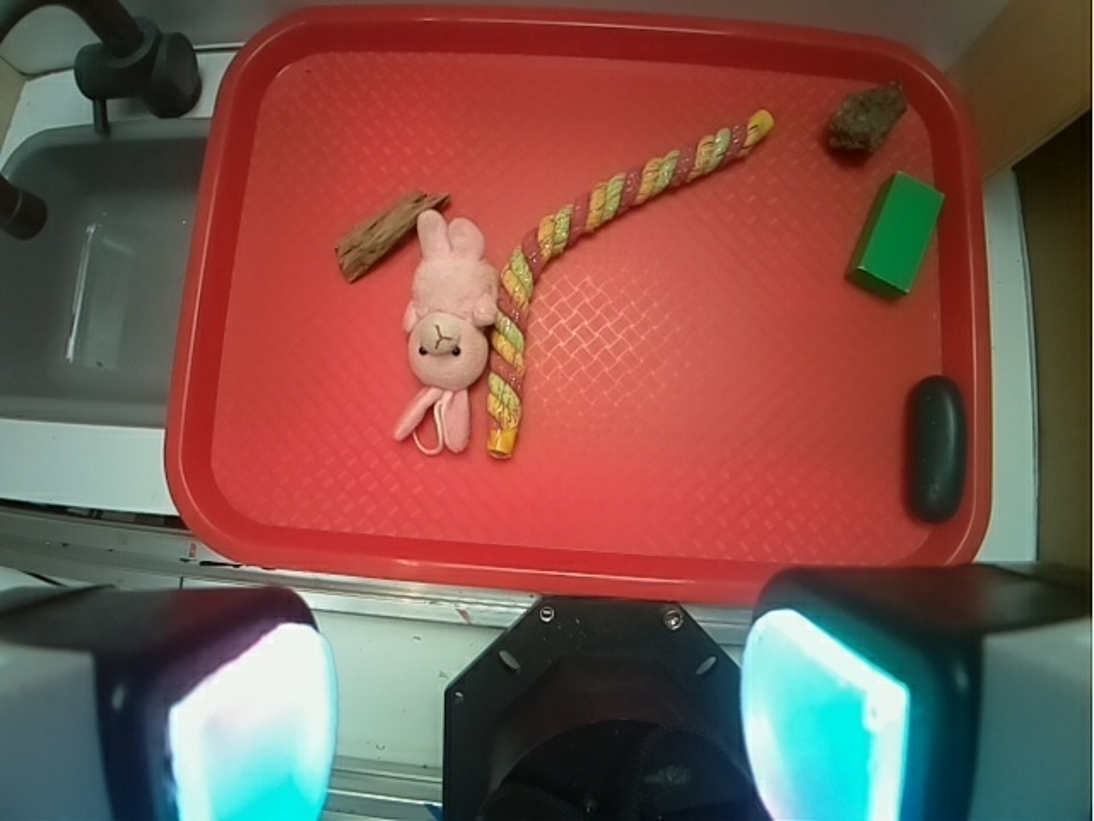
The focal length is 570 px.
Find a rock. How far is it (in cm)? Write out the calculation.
Pixel: (867, 118)
Opposite edges: (843, 101), (888, 135)
Apparent size = √((888 − 843)² + (135 − 101)²) = 56 px
Real size ≈ 2.9 cm
Depth = focal length × real size ÷ apparent size = 570 × 2.9 ÷ 56 = 29.5 cm
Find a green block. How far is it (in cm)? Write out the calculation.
Pixel: (899, 233)
Opposite edges: (865, 223), (928, 250)
Apparent size = √((928 − 865)² + (250 − 223)²) = 69 px
Real size ≈ 3.5 cm
Depth = focal length × real size ÷ apparent size = 570 × 3.5 ÷ 69 = 28.9 cm
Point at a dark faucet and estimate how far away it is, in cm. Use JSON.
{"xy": [129, 60], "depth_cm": 27.4}
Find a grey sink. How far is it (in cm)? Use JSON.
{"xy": [96, 281], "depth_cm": 29.9}
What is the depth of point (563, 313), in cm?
28.8
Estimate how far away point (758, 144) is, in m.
0.296
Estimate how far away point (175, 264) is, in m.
0.299
